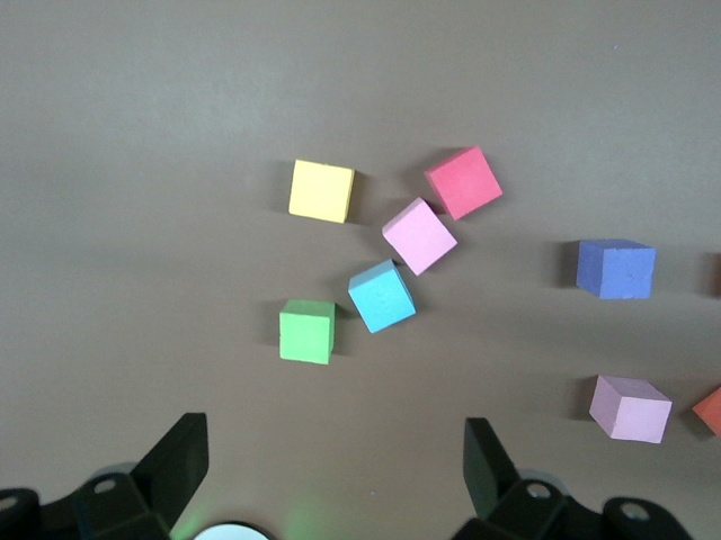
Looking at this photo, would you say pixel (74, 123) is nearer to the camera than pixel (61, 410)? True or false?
true
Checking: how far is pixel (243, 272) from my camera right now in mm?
567mm
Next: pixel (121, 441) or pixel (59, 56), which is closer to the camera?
pixel (59, 56)
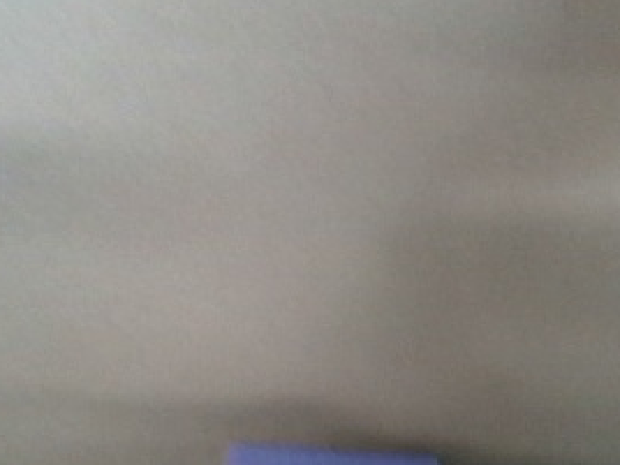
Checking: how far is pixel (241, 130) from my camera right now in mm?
238mm
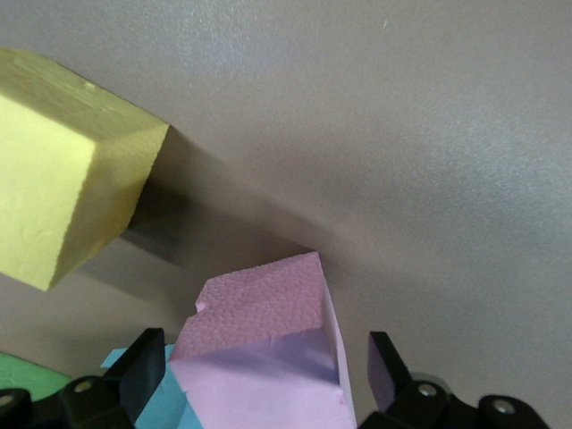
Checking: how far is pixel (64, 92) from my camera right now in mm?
124mm
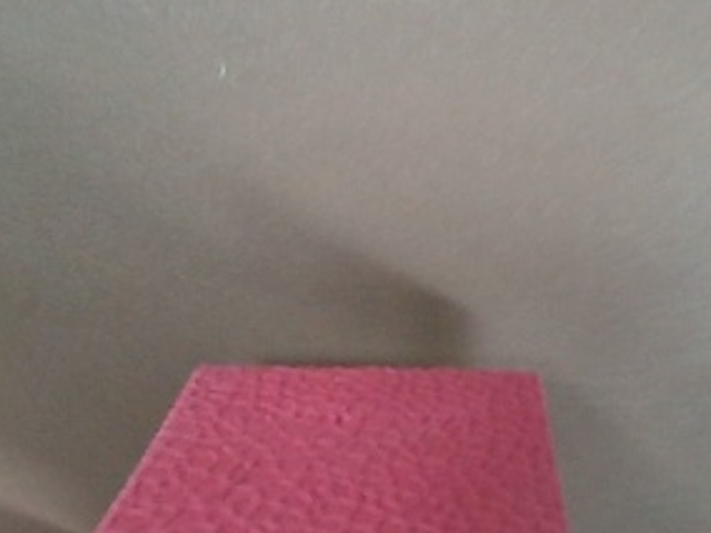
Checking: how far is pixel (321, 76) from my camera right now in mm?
181mm
